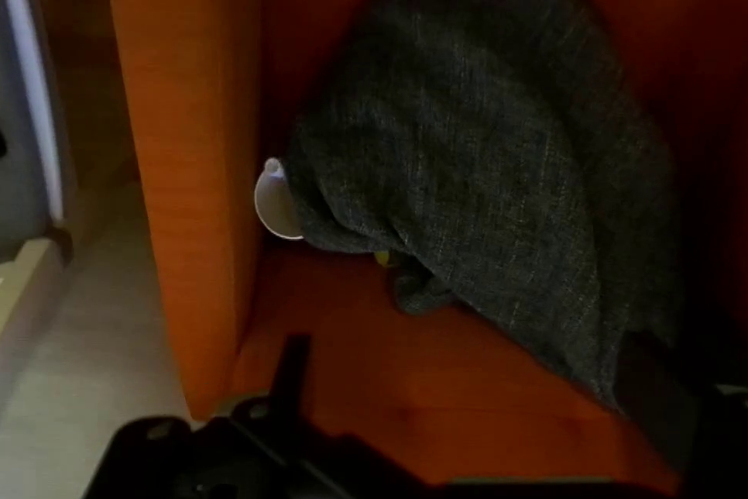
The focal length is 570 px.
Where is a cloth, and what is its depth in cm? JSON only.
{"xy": [474, 139], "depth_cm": 53.5}
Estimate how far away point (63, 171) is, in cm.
74.8
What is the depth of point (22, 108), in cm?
65.2
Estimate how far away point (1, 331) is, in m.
0.65
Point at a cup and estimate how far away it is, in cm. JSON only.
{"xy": [274, 204], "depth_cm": 62.4}
